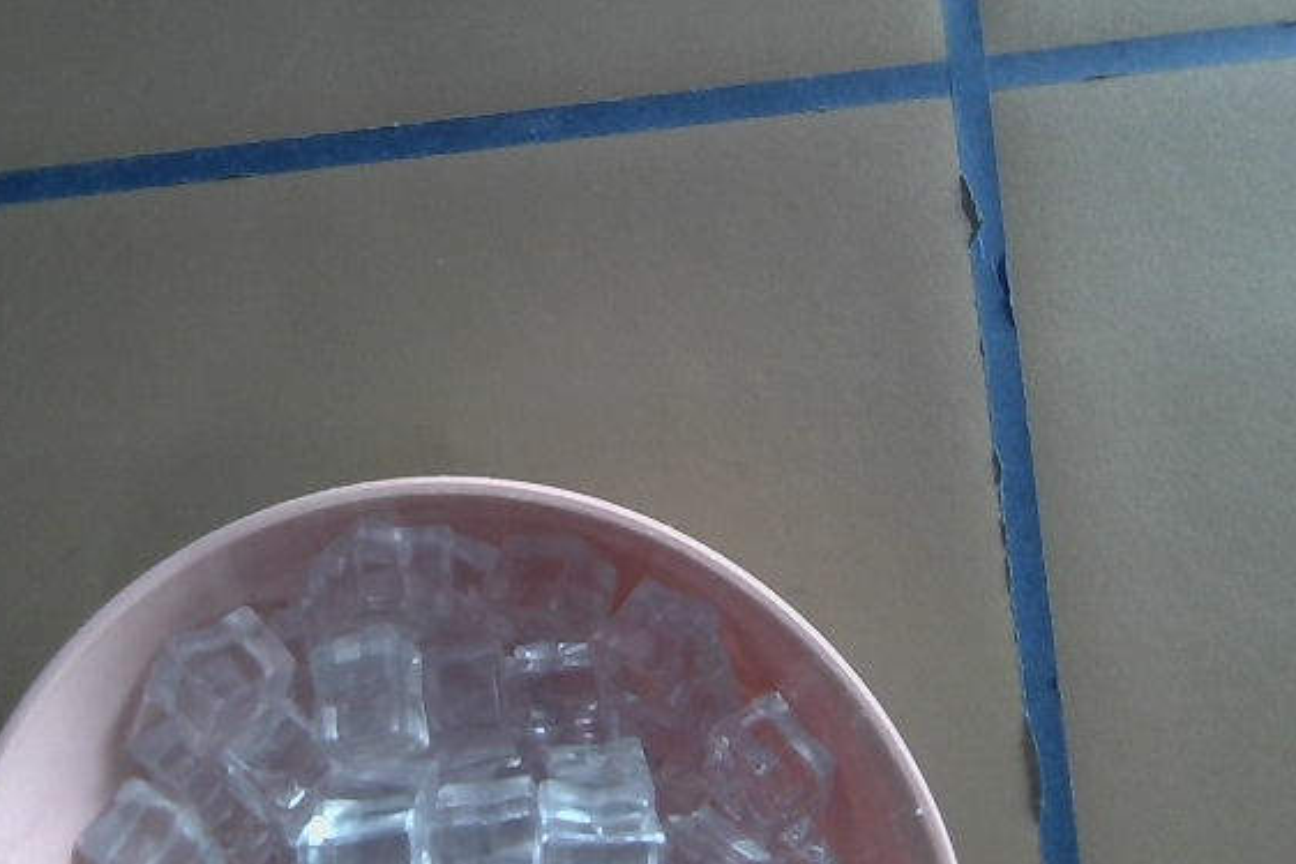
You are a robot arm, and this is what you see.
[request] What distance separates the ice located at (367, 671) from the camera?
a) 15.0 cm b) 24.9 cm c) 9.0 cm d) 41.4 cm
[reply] b
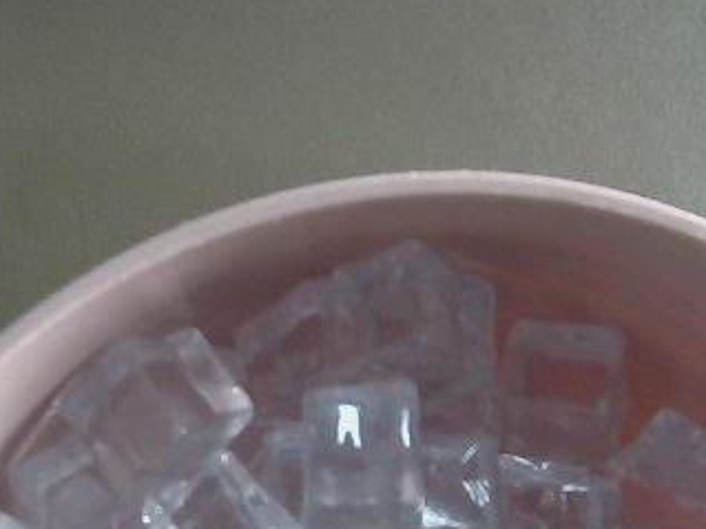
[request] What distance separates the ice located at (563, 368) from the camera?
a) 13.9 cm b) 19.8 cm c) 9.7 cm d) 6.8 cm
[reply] b
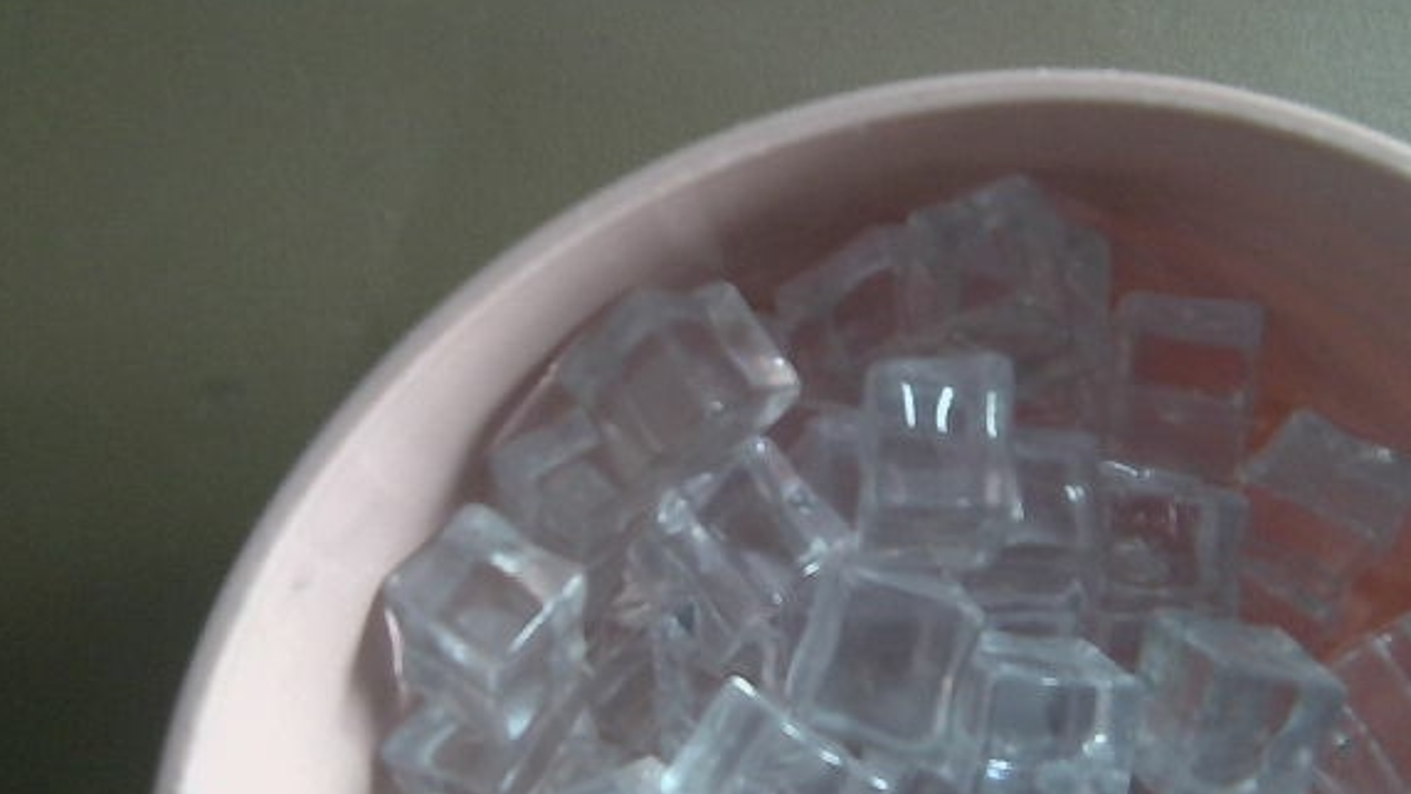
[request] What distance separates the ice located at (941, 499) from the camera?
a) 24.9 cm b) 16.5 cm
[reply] b
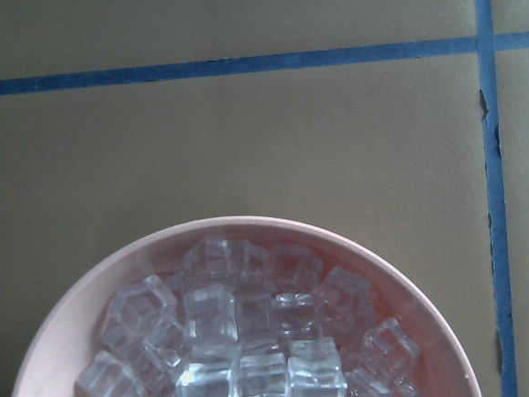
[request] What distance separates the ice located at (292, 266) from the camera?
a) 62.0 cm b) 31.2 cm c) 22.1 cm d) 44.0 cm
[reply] c
